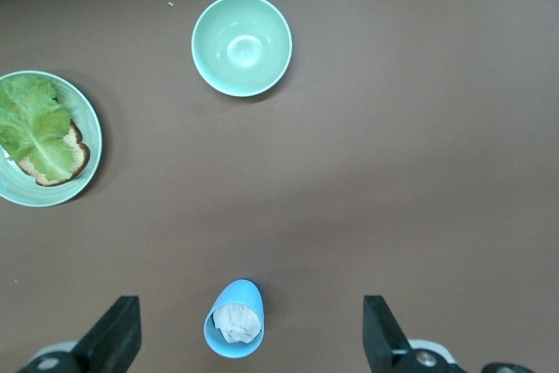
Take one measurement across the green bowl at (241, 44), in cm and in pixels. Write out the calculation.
Physical size ≈ 13.6 cm
Edge pixels: (192, 45), (291, 45)
Size in the image = 291 - 192 = 99 px
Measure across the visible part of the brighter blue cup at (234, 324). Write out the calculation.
Physical size ≈ 10.5 cm
Edge pixels: (234, 281), (234, 357)
Size in the image = 357 - 281 = 76 px
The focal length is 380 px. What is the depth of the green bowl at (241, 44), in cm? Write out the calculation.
Depth = focal length * physical size / size in the image = 380 * 13.6 / 99 = 52.2 cm
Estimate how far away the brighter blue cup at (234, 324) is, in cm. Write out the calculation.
Depth = focal length * physical size / size in the image = 380 * 10.5 / 76 = 52.5 cm
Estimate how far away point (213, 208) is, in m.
0.581
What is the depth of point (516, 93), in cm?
56.1
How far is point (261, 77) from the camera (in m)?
0.544
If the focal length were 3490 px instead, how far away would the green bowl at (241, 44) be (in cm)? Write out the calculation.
Depth = focal length * physical size / size in the image = 3490 * 13.6 / 99 = 479.4 cm
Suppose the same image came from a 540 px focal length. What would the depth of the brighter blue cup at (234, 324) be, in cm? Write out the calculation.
Depth = focal length * physical size / size in the image = 540 * 10.5 / 76 = 74.6 cm
